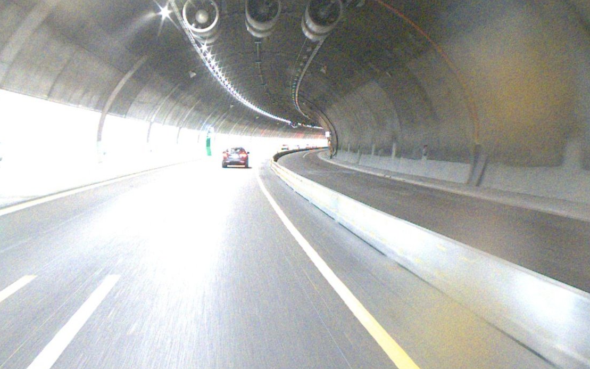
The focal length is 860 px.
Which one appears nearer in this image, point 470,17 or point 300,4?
point 470,17

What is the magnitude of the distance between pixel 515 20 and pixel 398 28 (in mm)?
11388

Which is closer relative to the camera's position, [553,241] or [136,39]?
[553,241]

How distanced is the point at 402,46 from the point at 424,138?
708cm

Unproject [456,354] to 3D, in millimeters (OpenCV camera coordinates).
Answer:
(1199, 1202, 6576)

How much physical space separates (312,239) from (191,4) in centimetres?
2264

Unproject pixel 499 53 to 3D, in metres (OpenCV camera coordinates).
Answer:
(6.84, -4.19, 29.14)

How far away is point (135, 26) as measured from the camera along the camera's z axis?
35.7 metres

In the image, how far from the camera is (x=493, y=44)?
28979mm

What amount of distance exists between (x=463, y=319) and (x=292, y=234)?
24.0 ft

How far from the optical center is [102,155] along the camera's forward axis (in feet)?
146

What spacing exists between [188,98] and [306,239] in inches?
2460

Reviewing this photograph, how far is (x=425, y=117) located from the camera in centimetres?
4445

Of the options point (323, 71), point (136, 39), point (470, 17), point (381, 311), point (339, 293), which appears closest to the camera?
point (381, 311)

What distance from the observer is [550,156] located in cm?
2696

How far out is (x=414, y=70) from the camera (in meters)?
41.0

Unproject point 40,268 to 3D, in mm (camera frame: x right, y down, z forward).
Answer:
(-3119, 981, 10410)

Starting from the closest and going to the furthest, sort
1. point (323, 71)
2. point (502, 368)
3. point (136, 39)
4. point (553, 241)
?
1. point (502, 368)
2. point (553, 241)
3. point (136, 39)
4. point (323, 71)

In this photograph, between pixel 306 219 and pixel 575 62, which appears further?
pixel 575 62

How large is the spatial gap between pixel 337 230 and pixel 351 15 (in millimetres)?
25627

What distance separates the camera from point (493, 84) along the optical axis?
103ft

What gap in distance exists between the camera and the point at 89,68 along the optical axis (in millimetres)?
34881

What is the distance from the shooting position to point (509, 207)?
893 inches
